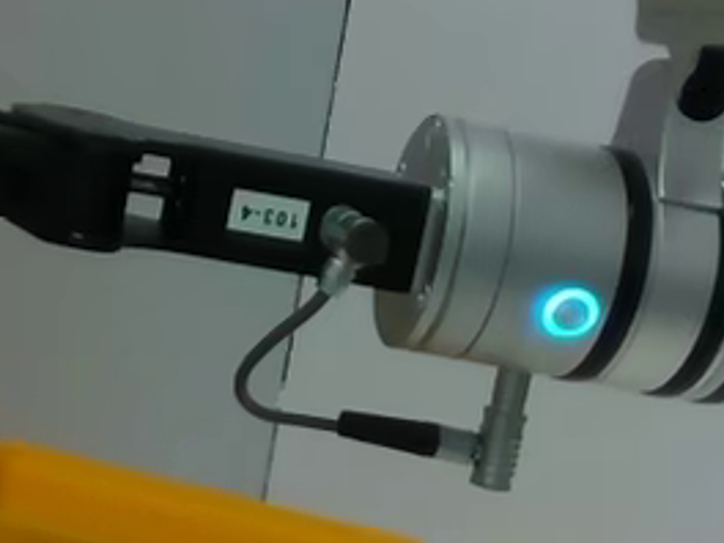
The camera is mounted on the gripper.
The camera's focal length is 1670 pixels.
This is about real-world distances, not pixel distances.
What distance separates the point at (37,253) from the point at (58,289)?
Approximately 0.025m.

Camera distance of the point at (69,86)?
About 0.704m.

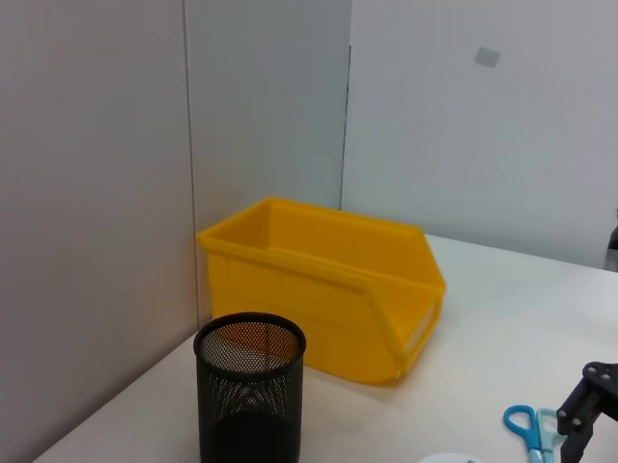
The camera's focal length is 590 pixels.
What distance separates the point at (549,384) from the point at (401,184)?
Approximately 0.430m.

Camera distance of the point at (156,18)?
About 0.494m.

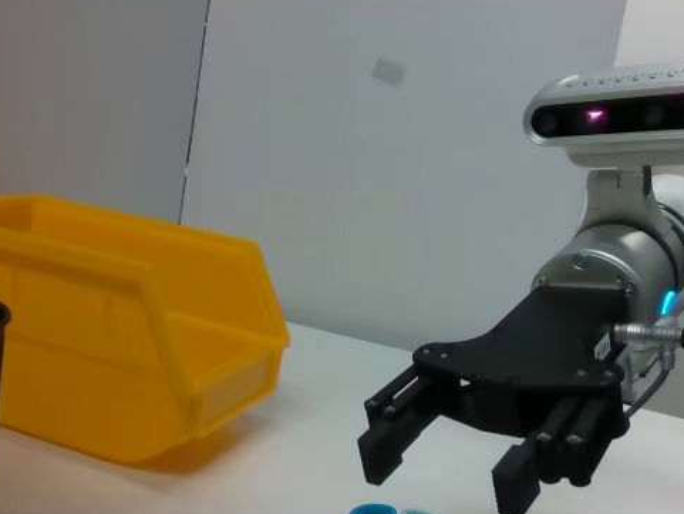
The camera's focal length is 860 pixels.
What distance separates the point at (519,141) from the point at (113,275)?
Approximately 0.493m.

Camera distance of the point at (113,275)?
About 0.456m.

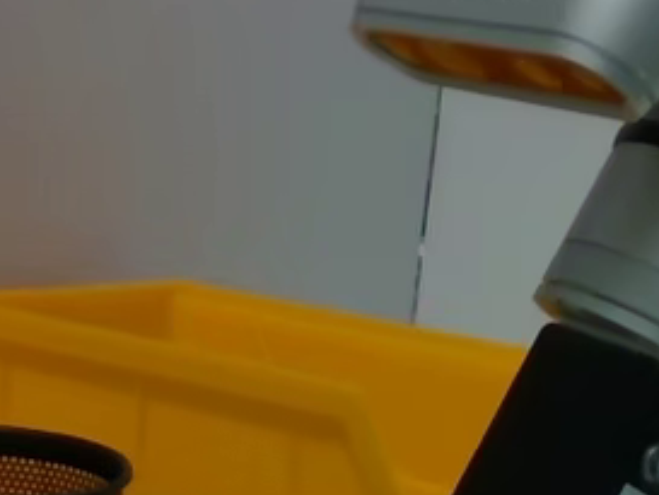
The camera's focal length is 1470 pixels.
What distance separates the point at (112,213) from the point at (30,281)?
Approximately 0.056m.

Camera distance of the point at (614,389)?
About 0.323m.

